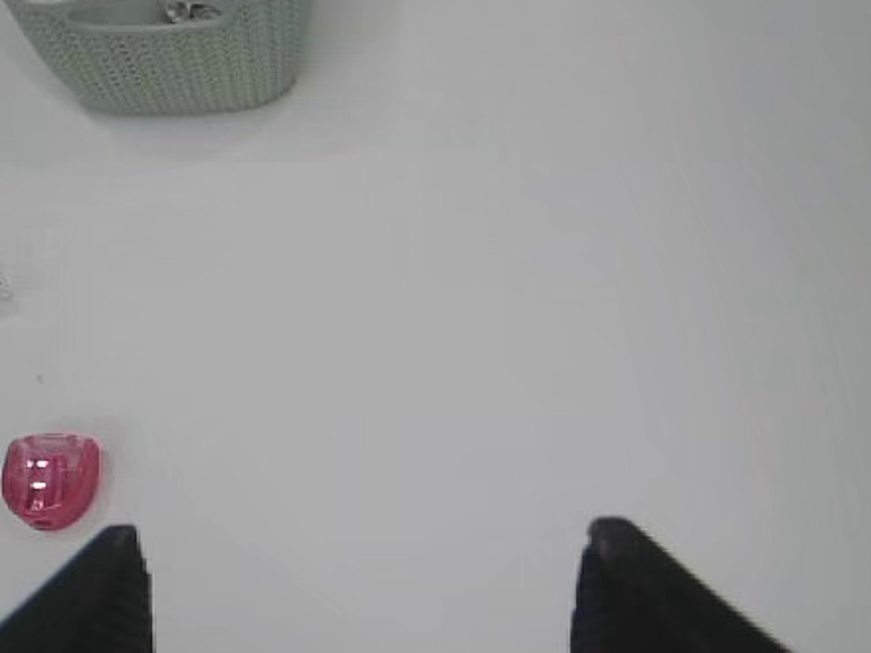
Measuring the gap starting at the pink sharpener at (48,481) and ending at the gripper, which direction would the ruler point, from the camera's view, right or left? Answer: Right.
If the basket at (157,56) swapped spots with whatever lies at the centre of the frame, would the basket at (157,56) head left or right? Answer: Right.
